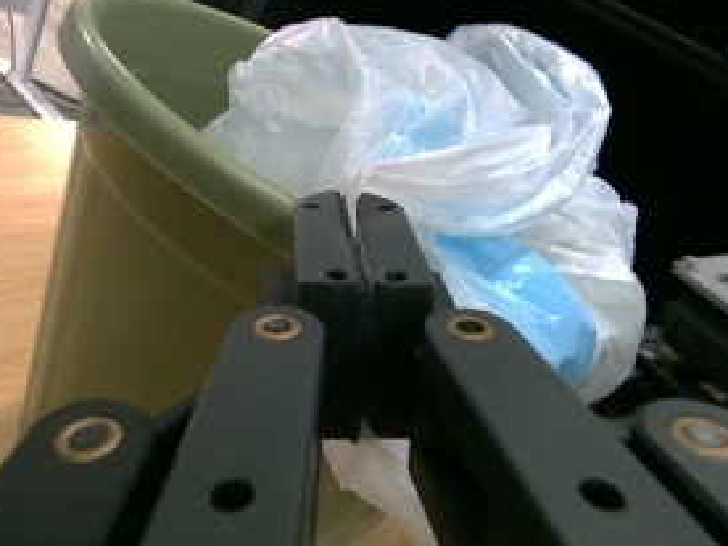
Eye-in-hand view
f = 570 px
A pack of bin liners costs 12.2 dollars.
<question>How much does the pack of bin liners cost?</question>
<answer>12.2 dollars</answer>
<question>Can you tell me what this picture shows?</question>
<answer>A black gripper is pinching a crumpled, translucent white plastic bag with something blue inside it, next to an olive-green bin.</answer>
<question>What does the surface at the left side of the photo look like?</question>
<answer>It is a light brown, wood-look surface.</answer>
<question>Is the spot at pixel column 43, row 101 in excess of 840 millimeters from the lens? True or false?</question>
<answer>True.</answer>
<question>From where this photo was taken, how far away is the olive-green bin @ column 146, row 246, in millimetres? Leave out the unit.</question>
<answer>145</answer>
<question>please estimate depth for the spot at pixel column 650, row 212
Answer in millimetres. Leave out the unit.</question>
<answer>1210</answer>
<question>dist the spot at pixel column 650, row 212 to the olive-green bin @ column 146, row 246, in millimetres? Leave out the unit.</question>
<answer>1243</answer>
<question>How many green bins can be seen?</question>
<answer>There is one green bin.</answer>
